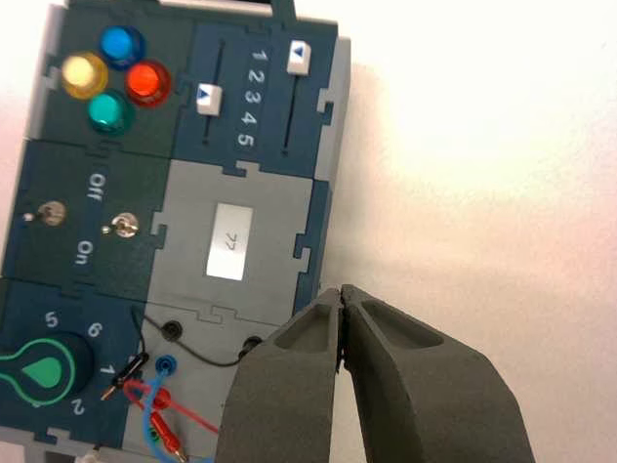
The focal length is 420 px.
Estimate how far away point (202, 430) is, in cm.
26.8
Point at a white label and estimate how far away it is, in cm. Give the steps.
Pixel: (234, 216)
Edge pixels: (223, 278), (235, 207)
Apparent span = sqrt((235 - 223)^2 + (278 - 207)^2) = 72 px
Physical span ≈ 4.8 cm
Depth = focal length * physical span / apparent span = 420 * 4.8 / 72 = 28.0 cm
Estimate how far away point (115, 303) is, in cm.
28.0
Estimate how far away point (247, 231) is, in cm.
27.6
